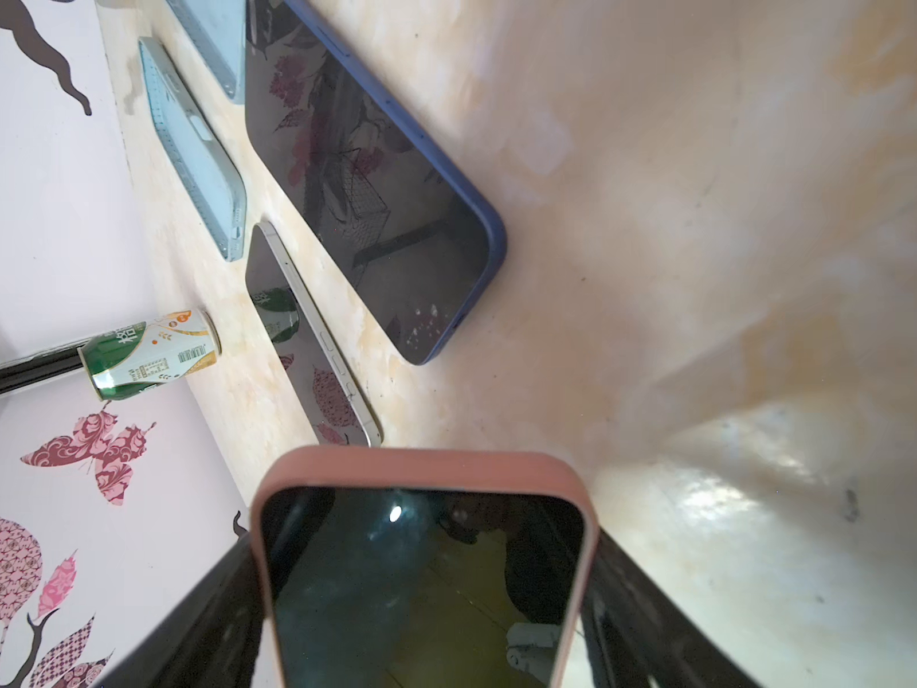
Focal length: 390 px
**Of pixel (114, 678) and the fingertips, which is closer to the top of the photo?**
the fingertips

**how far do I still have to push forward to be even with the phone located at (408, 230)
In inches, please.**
2.7

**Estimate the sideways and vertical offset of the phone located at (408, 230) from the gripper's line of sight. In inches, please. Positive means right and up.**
[-0.2, 2.3]

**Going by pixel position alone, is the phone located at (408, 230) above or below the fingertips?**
above

